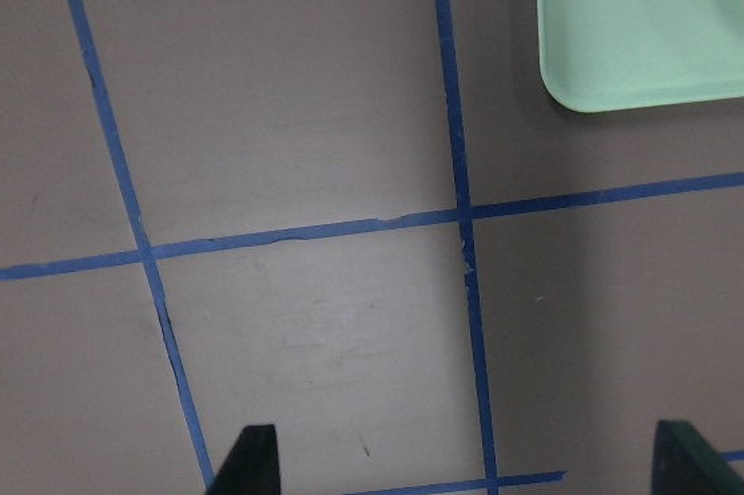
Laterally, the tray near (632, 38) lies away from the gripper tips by 122 mm right.
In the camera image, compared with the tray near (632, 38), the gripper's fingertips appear lower.
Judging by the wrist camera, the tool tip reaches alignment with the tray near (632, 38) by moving up.
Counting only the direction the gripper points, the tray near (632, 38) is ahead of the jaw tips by 292 mm.
